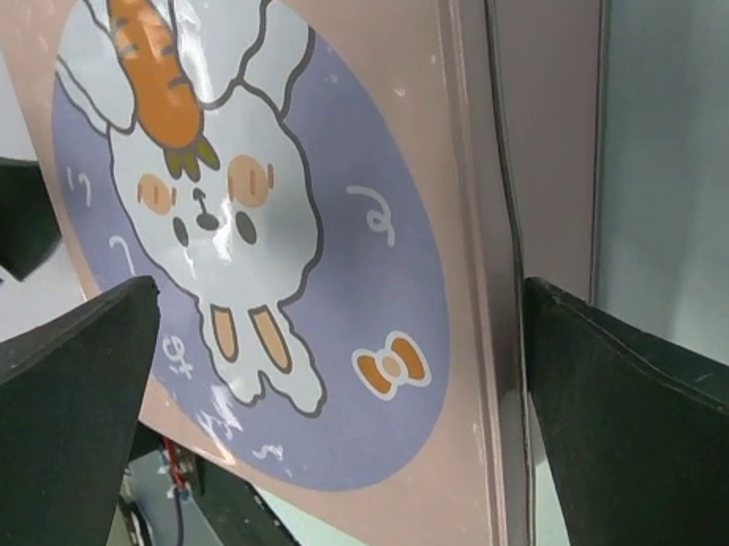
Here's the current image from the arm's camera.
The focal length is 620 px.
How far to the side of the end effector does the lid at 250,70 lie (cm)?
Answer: Maybe 1.9 centimeters to the left.
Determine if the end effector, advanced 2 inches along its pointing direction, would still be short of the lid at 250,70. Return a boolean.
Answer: false
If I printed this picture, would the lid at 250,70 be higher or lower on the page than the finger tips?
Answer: In the picture, the lid at 250,70 appears higher than the finger tips.
